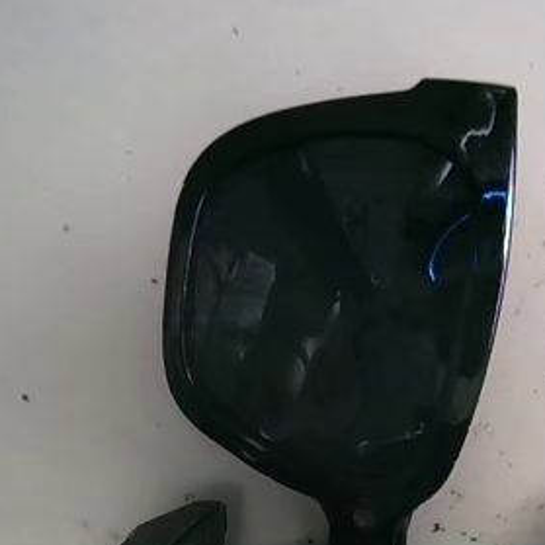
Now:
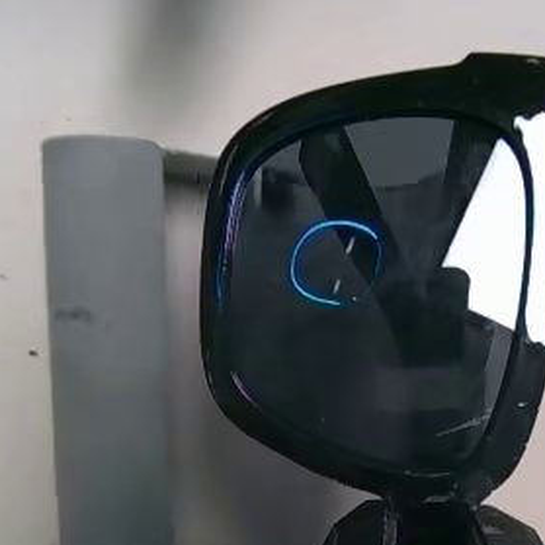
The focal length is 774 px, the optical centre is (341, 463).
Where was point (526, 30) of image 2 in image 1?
out of view
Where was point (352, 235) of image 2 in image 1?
moved
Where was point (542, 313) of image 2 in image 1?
moved
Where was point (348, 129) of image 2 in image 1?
moved
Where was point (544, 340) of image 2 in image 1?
moved
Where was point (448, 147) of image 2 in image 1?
moved
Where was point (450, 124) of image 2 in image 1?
moved
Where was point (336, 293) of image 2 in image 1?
moved
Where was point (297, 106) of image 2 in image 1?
on the gripper
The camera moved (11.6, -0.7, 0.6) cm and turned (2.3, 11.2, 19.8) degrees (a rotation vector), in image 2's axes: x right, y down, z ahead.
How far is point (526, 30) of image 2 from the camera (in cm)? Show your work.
Same point in image 1: out of view, so can't triangulate
Estimated depth ~ 20.9 cm
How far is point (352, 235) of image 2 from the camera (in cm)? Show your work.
Same point in image 1: it moved, so can't triangulate
Estimated depth ~ 11.3 cm
